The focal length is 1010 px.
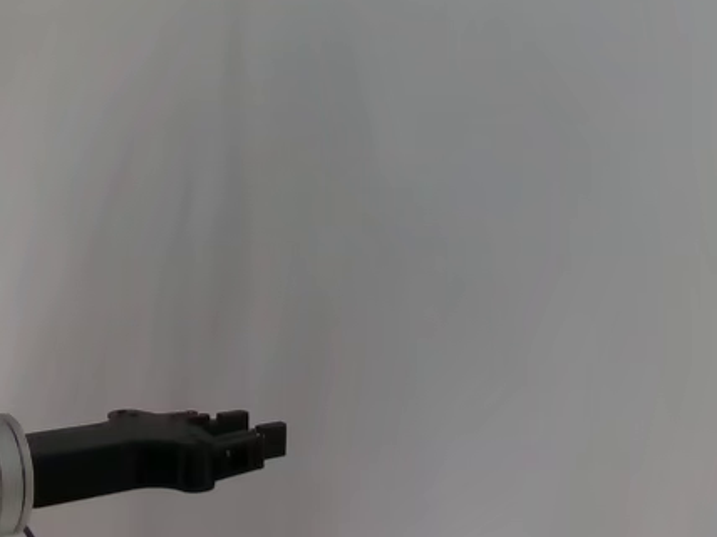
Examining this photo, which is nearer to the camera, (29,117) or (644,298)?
(644,298)

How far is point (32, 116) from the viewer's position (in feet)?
5.120

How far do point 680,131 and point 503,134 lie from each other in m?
0.125

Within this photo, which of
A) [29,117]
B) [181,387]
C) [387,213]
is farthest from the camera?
[29,117]

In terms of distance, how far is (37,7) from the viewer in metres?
1.661

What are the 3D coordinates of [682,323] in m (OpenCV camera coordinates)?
(0.157, 0.026, 0.502)

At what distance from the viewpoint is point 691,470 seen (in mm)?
486

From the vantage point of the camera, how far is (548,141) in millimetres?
589

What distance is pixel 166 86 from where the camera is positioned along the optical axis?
3.538ft

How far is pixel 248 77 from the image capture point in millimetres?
911

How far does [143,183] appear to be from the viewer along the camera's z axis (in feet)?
3.580

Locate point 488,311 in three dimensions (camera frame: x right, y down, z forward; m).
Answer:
(0.077, 0.026, 0.606)

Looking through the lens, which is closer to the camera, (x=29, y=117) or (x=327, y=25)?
(x=327, y=25)

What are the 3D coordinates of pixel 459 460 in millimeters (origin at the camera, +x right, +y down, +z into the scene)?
(59, 113, 606)

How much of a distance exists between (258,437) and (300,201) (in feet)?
1.262

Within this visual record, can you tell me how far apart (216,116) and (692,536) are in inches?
24.32

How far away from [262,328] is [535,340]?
0.966 feet

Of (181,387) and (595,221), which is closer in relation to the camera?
(595,221)

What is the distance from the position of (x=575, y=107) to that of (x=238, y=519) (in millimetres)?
415

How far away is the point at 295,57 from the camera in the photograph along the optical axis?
84.2 cm

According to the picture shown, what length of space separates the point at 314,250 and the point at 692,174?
12.82 inches

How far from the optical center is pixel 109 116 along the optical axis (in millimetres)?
1226

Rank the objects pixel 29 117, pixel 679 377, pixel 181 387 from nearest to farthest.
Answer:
pixel 679 377, pixel 181 387, pixel 29 117
